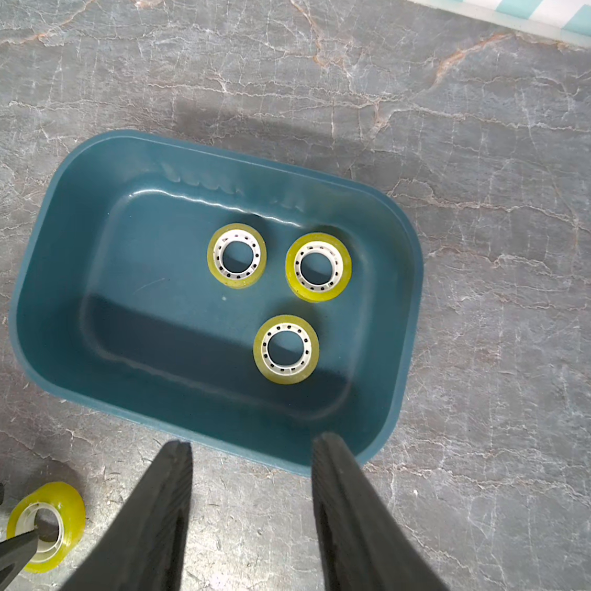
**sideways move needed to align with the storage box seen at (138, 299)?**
9.4 cm left

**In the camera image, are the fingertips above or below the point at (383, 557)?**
above

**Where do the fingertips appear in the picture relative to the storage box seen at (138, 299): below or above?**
below

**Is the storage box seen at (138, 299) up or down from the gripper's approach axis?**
down

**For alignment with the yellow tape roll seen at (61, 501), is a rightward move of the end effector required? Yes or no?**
no

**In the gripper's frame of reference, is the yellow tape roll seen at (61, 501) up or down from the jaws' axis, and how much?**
16.7 cm down

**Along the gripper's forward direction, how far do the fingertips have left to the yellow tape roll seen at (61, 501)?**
approximately 9.4 cm

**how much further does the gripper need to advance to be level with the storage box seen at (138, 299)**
approximately 18.1 cm

